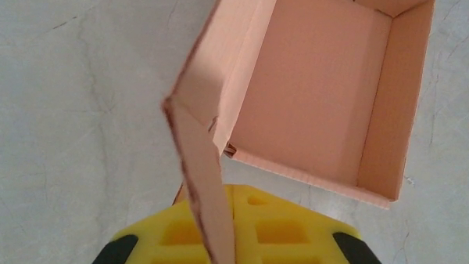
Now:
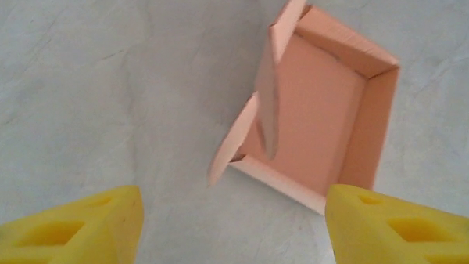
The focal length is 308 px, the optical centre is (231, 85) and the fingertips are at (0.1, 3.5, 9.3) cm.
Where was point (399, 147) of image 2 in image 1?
[430, 115]
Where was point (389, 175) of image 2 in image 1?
[415, 150]
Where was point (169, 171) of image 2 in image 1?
[147, 163]
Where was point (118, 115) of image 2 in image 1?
[79, 100]
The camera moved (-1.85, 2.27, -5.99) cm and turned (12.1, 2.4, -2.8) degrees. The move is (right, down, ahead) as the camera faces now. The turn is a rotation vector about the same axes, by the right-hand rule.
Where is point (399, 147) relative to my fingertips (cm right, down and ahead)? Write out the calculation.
In image 1: (430, 115)
Lens distortion: small
Without the rotation = (430, 115) rotated by (-12.1, -2.4, 2.8) degrees = (418, 191)
Parallax in y = 191 − 147 = 44 px
Pixels from centre = 191 − 85 = 106 px
Depth = (focal length × move down − pixels from centre × move ahead) ÷ parallax = (308 × 2.27 − 106 × (-5.99)) ÷ 44 = (699.16 − (-634.94)) ÷ 44 = 1334.1 ÷ 44 = 30.3 cm
Right of the camera ≈ 16.8 cm
Down from the camera ≈ 6.1 cm
From the fingertips = (right, down, depth) − fingertips = (16.8, 6.1, 30.3) − (0.1, 3.5, 9.3) = (16.7, 2.6, 21.0) cm
Is that point where the fingertips would close? no
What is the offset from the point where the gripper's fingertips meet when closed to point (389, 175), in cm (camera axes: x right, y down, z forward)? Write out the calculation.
In image 1: (415, 150)
Lens distortion: small
Without the rotation = (415, 150) rotated by (-12.1, -2.4, 2.8) degrees = (405, 229)
Parallax in y = 229 − 175 = 54 px
Pixels from centre = 229 − 85 = 144 px
Depth = (focal length × move down − pixels from centre × move ahead) ÷ parallax = (308 × 2.27 − 144 × (-5.99)) ÷ 54 = (699.16 − (-862.56)) ÷ 54 = 1561.72 ÷ 54 = 28.9 cm
Right of the camera ≈ 15.0 cm
Down from the camera ≈ 8.5 cm
From the fingertips = (right, down, depth) − fingertips = (15.0, 8.5, 28.9) − (0.1, 3.5, 9.3) = (14.9, 5.0, 19.6) cm
Is that point where the fingertips would close? no
